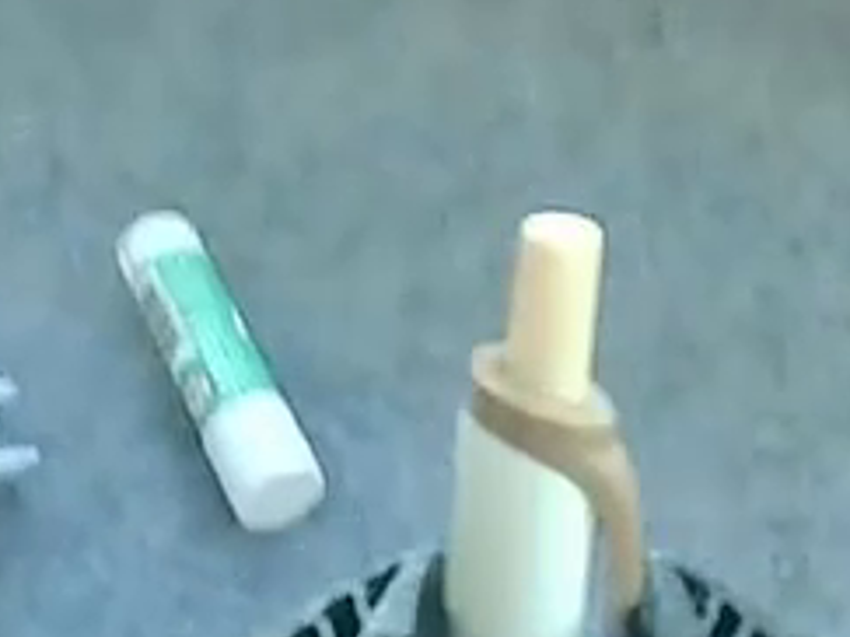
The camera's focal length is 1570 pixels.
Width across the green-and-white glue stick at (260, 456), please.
1.9 cm
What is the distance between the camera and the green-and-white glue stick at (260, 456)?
33.4 cm
